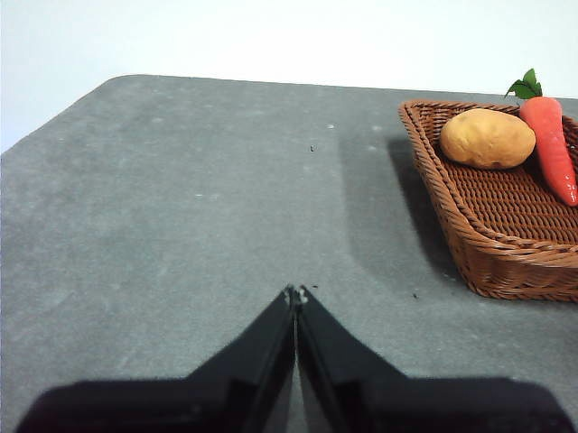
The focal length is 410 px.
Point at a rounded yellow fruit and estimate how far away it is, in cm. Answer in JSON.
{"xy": [480, 139], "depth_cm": 42.0}
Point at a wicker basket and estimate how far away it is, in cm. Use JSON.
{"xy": [507, 241], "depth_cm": 25.1}
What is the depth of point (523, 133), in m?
0.420
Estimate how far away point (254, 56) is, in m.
0.696
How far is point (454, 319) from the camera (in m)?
0.280
